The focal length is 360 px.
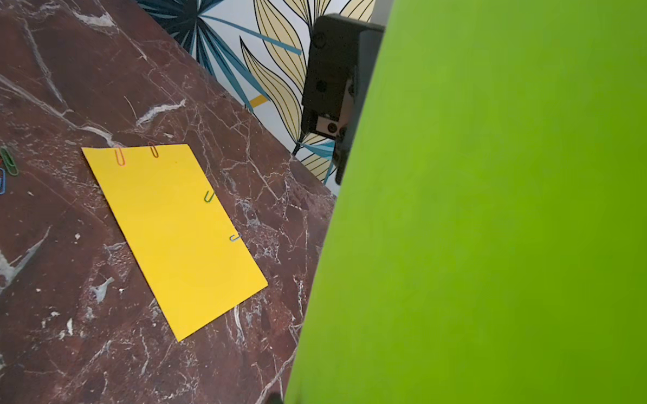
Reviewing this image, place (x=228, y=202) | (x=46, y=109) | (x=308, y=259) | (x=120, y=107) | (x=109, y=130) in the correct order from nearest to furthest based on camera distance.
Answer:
(x=46, y=109), (x=109, y=130), (x=120, y=107), (x=228, y=202), (x=308, y=259)

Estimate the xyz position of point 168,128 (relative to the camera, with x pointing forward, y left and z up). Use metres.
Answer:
(0.489, 0.216, 0.096)

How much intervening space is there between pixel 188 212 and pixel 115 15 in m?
0.34

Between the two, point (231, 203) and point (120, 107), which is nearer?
point (120, 107)

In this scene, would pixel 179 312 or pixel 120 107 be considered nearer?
pixel 179 312

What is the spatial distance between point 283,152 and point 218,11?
10.52 inches

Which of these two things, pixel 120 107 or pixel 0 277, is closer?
pixel 0 277

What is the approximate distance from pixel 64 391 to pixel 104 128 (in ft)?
0.87

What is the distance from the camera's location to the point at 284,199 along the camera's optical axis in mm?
624

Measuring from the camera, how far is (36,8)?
16.46 inches

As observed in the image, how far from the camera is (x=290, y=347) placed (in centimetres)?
44.8

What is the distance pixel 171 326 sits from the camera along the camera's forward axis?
0.34 metres

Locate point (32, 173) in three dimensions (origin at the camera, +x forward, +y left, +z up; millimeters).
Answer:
(313, 265, 25)

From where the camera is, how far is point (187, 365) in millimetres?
332

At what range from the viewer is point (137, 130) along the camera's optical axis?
1.456 feet

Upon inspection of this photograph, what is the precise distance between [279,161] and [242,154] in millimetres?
100

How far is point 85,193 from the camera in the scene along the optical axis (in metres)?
0.34

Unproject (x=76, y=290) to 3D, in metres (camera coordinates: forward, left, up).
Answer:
(0.291, 0.206, -0.069)

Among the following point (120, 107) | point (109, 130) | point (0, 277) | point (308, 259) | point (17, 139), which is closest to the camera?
point (0, 277)

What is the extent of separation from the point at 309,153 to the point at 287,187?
0.484 ft

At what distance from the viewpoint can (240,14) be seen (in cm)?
64.2

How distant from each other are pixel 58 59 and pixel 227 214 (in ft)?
0.86

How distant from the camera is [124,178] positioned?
1.270ft
